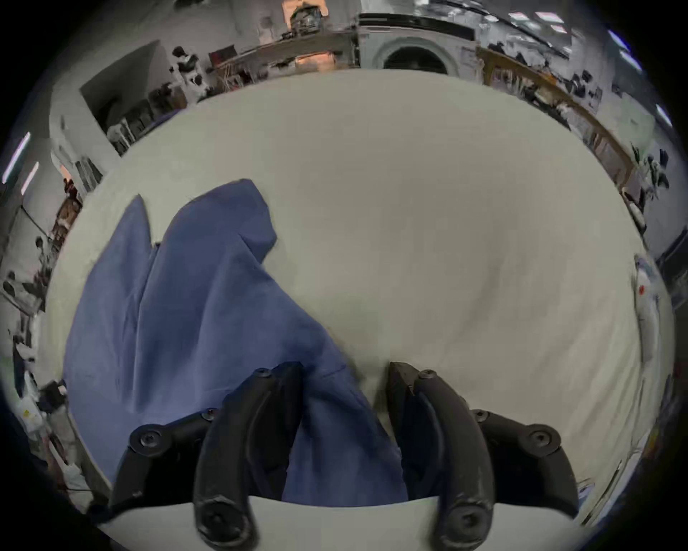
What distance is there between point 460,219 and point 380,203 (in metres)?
0.065

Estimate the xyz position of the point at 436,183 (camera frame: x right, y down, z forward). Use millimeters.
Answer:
(79, -78, 150)

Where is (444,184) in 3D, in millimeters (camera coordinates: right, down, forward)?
(85, -77, 149)

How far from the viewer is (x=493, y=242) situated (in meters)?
0.134

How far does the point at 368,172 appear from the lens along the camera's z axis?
6.37 inches

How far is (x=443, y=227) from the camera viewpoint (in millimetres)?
138

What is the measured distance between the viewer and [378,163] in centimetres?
16.5

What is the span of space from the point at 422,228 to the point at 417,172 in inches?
2.32

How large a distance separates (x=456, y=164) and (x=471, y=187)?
3.4 centimetres

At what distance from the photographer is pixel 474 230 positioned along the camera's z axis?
5.36 inches

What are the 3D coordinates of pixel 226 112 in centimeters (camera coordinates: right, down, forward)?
(-20.3, -28.1, 23.8)

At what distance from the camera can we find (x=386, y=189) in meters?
0.151

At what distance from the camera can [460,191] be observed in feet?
0.477

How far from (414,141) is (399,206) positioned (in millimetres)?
99

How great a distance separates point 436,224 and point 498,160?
0.144m

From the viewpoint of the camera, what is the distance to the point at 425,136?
17.6cm

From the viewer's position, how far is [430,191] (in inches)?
5.76

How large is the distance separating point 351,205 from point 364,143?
0.079 meters
